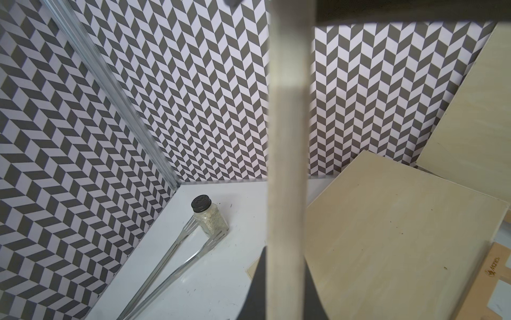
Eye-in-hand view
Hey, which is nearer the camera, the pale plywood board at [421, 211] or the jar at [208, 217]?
The pale plywood board is closer to the camera.

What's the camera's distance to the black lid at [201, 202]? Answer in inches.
I'd estimate 17.1 in.

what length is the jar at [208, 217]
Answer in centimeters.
About 10.2 cm.

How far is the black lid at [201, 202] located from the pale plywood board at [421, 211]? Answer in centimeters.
Roughly 45.2 cm in a straight line.

